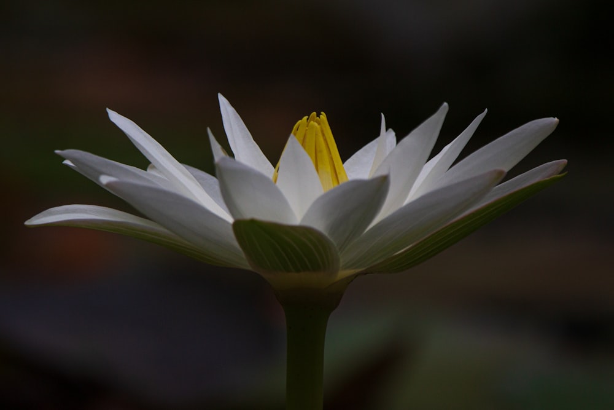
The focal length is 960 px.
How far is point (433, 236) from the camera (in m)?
0.195
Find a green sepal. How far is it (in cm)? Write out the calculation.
Position in the image: (458, 229)
Edges: (365, 272), (563, 174)
Size in the image = √((563 - 365)² + (272 - 174)²) = 221 px
Real size ≈ 4.5 cm
Depth = focal length · real size / size in the image = 960 · 4.5 / 221 = 19.5 cm
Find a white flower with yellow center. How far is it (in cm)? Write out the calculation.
Position in the image: (313, 198)
Edges: (29, 220), (556, 176)
Size in the image = √((556 - 29)² + (220 - 176)²) = 529 px
Real size ≈ 10.7 cm
Depth = focal length · real size / size in the image = 960 · 10.7 / 529 = 19.4 cm
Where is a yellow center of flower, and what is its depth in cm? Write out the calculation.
Position in the image: (320, 150)
Edges: (305, 117), (334, 186)
Size in the image = √((334 - 305)² + (186 - 117)²) = 75 px
Real size ≈ 1.7 cm
Depth = focal length · real size / size in the image = 960 · 1.7 / 75 = 21.8 cm
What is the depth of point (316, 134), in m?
0.221
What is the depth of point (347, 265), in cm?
19.7
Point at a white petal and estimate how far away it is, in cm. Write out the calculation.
Position in the image: (119, 227)
Edges: (29, 219), (228, 264)
Size in the image = √((228 - 29)² + (264 - 219)²) = 204 px
Real size ≈ 4.3 cm
Depth = focal length · real size / size in the image = 960 · 4.3 / 204 = 20.2 cm
